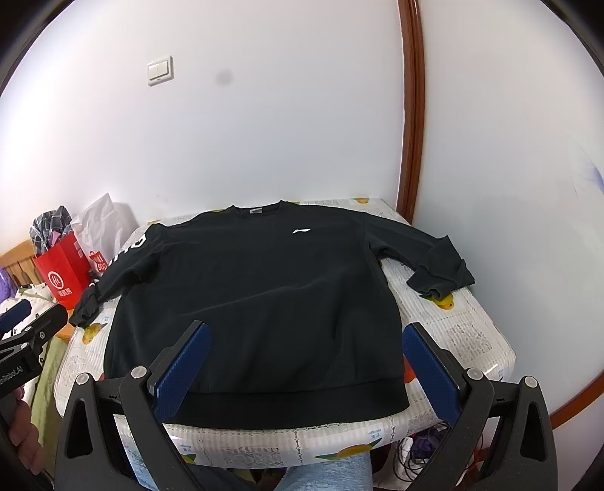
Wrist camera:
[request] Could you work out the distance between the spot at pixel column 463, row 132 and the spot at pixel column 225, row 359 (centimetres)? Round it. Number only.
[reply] 74
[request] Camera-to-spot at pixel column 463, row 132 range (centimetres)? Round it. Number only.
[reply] 46
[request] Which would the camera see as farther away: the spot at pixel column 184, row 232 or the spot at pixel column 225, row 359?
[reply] spot at pixel column 184, row 232
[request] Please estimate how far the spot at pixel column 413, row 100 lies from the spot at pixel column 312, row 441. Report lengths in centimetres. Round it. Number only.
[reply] 89
